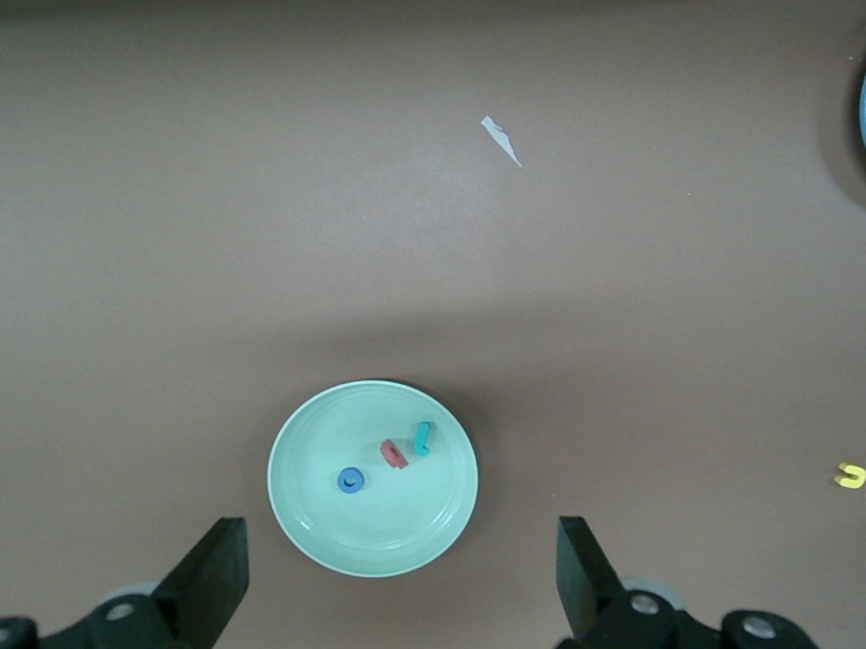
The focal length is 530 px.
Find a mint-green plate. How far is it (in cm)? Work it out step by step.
Position in the image: (383, 530)
Opposite edges: (268, 478), (476, 478)
Span in pixels = 476 - 268 = 208 px
Physical span ≈ 19.6 cm
Distance from the camera = focal length × physical span / span in pixels = 530 × 19.6 / 208 = 49.9 cm
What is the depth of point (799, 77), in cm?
47.1
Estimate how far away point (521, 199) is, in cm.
48.2
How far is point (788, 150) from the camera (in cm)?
48.1
